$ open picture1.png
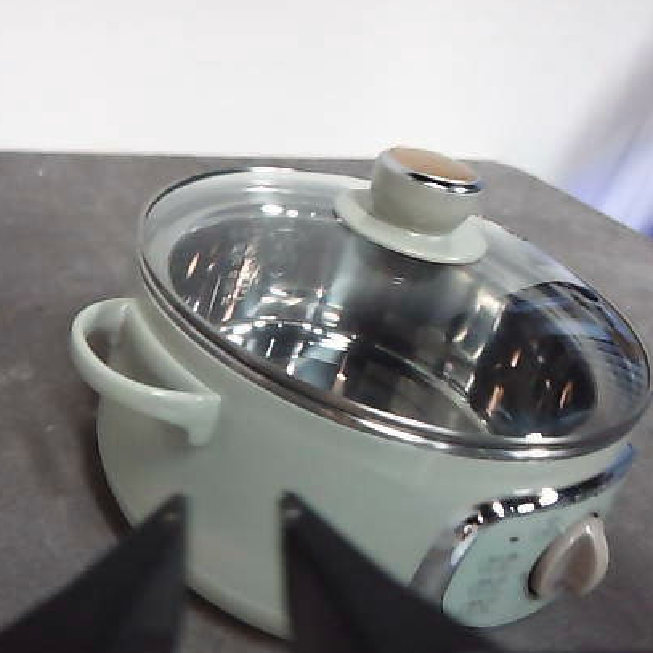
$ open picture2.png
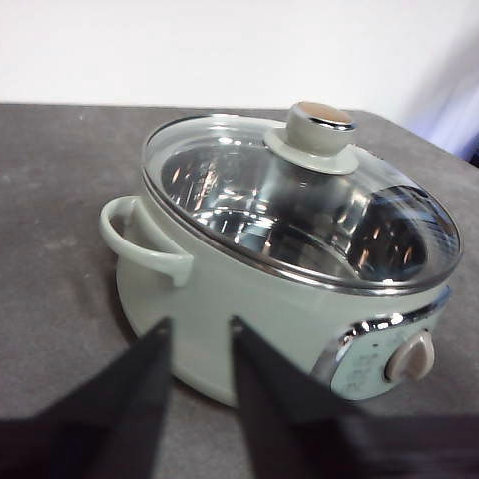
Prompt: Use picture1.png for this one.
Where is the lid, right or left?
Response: right

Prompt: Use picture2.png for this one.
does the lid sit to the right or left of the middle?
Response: right

